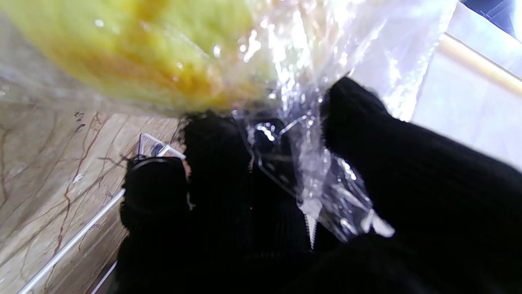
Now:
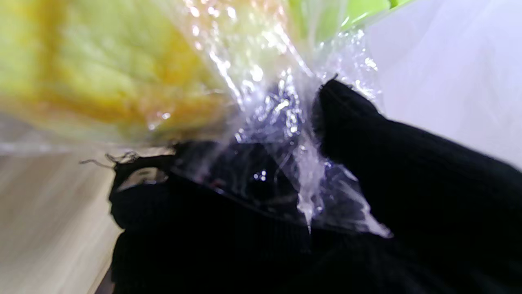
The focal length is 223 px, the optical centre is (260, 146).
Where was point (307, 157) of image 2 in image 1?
moved
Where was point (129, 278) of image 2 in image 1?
on the gripper
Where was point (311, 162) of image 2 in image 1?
moved
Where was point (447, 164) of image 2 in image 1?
on the gripper
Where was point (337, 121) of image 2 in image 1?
on the gripper
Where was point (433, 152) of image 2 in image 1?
on the gripper
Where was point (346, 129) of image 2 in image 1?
on the gripper
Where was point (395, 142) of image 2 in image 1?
on the gripper
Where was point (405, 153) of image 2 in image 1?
on the gripper
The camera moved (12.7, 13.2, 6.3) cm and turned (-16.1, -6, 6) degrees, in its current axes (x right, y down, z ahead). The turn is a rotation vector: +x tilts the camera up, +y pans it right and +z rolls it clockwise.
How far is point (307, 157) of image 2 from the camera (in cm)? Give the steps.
In image 1: it moved, so can't triangulate
Depth ≈ 9.3 cm
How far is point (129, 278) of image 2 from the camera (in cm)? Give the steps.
In image 1: it moves with the camera, so can't triangulate
Depth ≈ 6.7 cm
